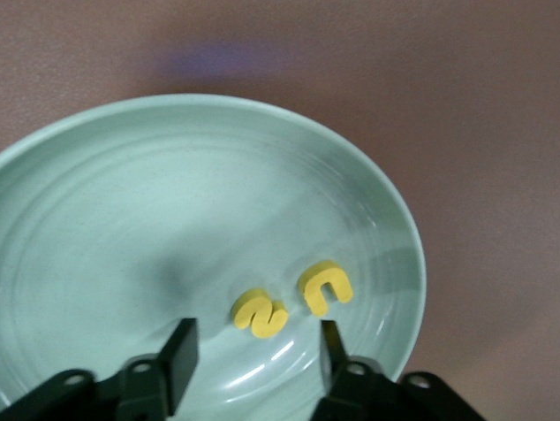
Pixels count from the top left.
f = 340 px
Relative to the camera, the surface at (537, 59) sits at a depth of 15.8 centimeters.
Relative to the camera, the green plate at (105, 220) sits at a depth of 13.5 centimeters.
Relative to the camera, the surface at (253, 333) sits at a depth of 16.2 centimeters.
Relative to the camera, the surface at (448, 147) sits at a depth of 16.3 centimeters.
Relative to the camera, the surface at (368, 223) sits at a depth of 15.3 centimeters.
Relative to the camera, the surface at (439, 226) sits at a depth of 17.9 centimeters.
